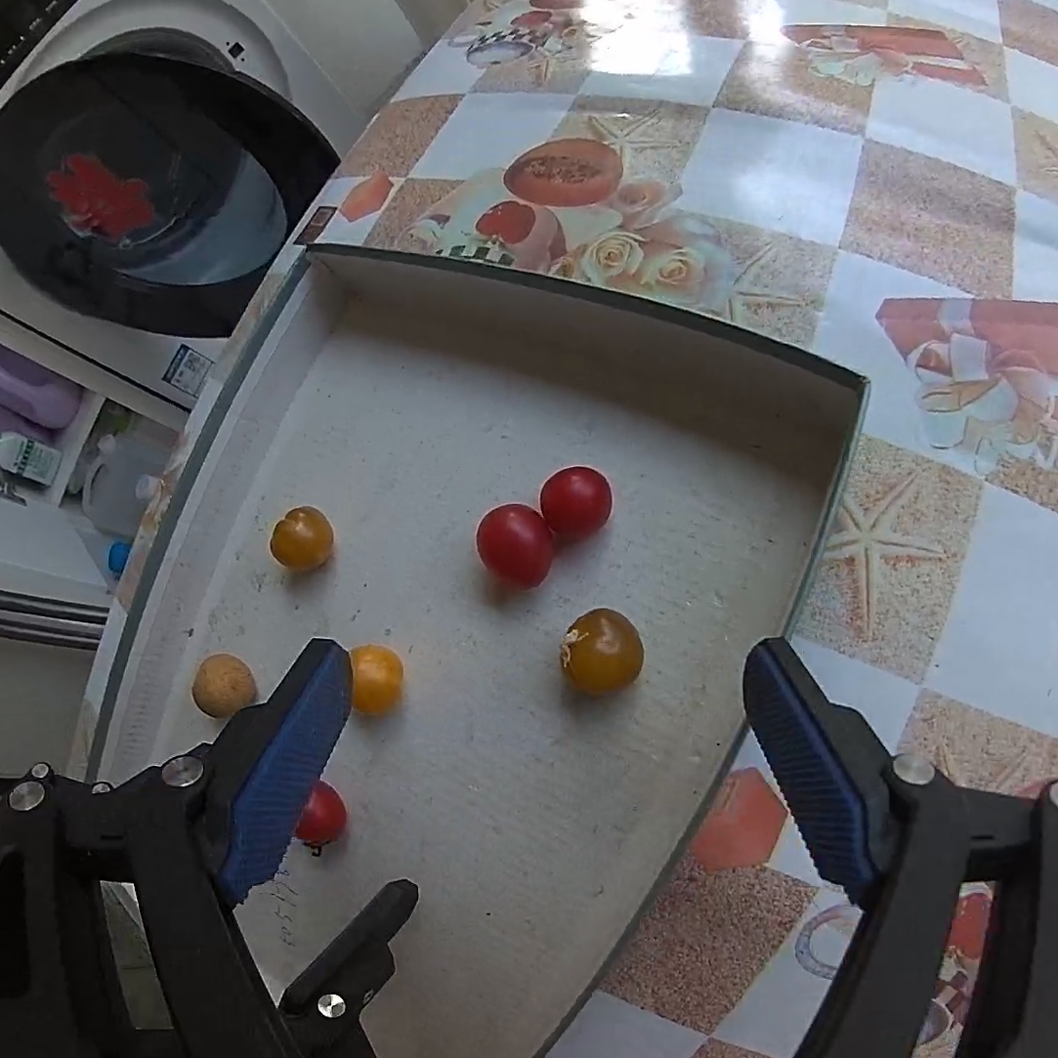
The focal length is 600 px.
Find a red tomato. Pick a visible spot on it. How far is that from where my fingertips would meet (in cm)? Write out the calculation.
Where the fingertips would meet: pixel (550, 655), depth ≈ 12.9 cm
Red tomato: pixel (514, 544), depth ≈ 16.3 cm
Ahead = object depth − fingertip depth = 16.3 − 12.9 = 3.4 cm
Right of the fingertips ≈ -1.0 cm
Down from the fingertips ≈ -2.2 cm
Straight-line distance = √(ahead² + right² + down²) = √(3.4² + (-1.0)² + (-2.2)²) = 4.2 cm
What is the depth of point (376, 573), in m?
0.197
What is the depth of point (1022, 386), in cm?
14.6
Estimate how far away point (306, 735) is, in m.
0.088
